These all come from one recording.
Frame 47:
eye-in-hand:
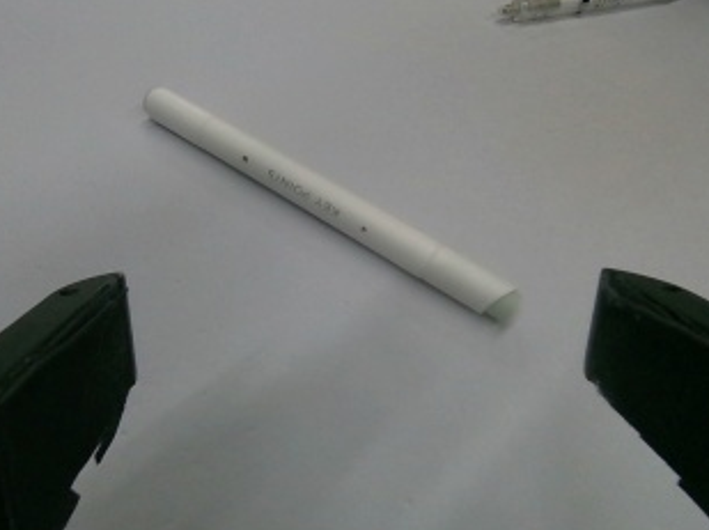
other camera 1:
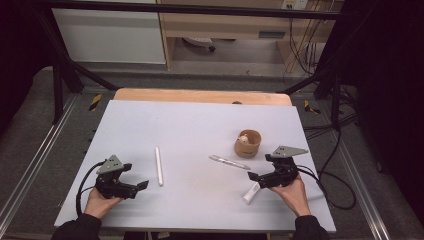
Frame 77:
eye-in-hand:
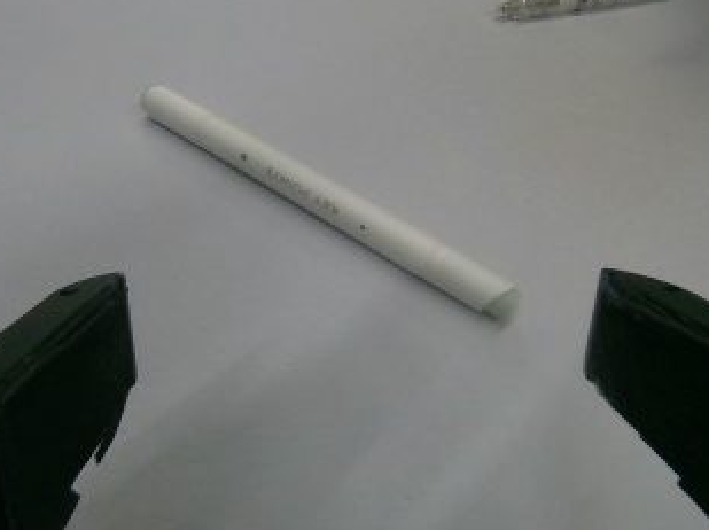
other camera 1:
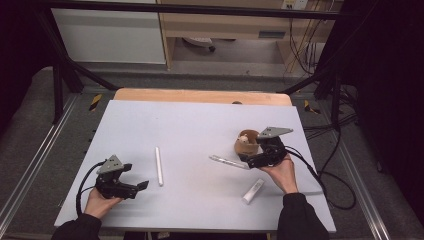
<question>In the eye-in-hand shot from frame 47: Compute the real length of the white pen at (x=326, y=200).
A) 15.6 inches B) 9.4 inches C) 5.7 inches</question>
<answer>C)</answer>
